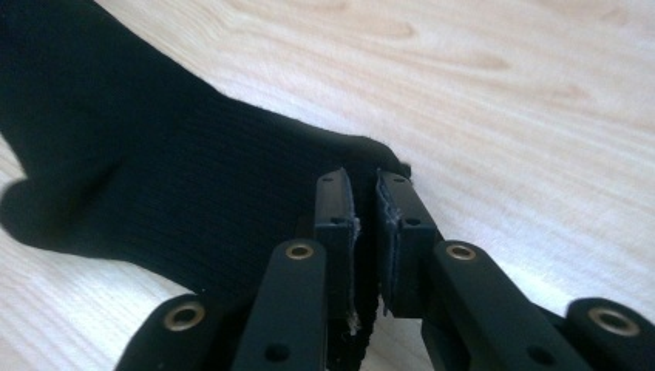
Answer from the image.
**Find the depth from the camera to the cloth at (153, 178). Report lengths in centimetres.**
12.9

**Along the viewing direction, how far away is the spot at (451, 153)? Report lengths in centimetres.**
14.7

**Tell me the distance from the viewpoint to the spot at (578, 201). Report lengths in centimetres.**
13.5

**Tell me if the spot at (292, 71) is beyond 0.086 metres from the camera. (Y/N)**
Y

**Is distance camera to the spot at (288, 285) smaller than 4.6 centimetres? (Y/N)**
N

